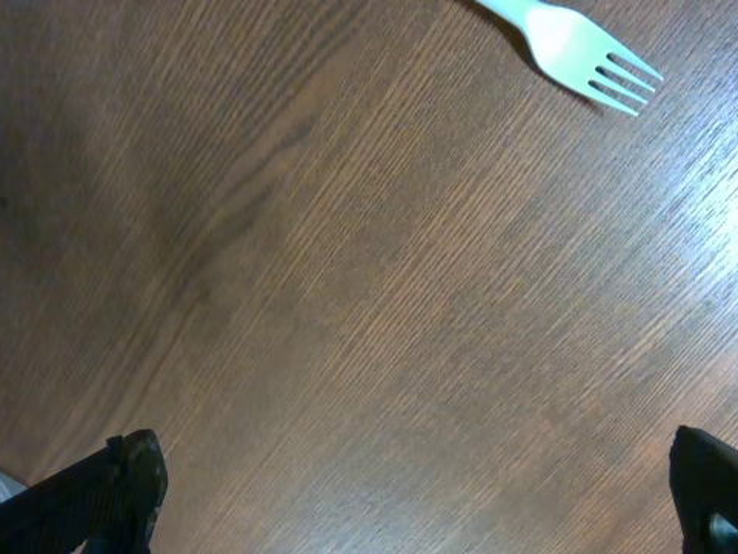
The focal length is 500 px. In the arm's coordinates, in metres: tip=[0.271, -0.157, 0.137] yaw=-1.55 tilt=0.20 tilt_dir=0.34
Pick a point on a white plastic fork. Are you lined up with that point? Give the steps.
White plastic fork: pixel (574, 48)
Where the gripper would land: (425, 275)
Offset right in the picture ≈ 0.060 m
Offset up in the picture ≈ 0.098 m
Picture right, in the arm's axes = (cos(yaw), sin(yaw)) = (cos(-1.55), sin(-1.55)) = (0.021, -1.000)
Picture up, in the arm's axes = (-sin(yaw), cos(yaw)) = (1.000, 0.021)
Move = offset right × picture right + offset up × picture up = 0.060 × (0.021, -1.000) + 0.098 × (1.000, 0.021) = (0.099, -0.058) m
Target = tip + move = (0.271, -0.157) + (0.099, -0.058) = (0.370, -0.215) m
Distance to move = √(0.099² + (-0.058)²) = 0.115 m
Lined up (within 0.02 m)? 0.115 ≥ 0.02, so no
